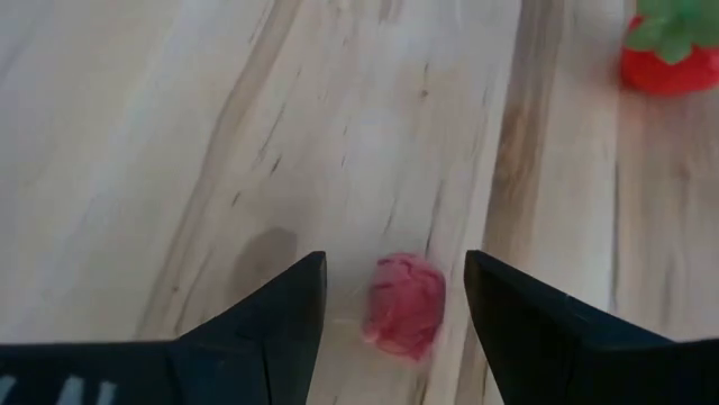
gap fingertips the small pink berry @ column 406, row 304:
2 cm.
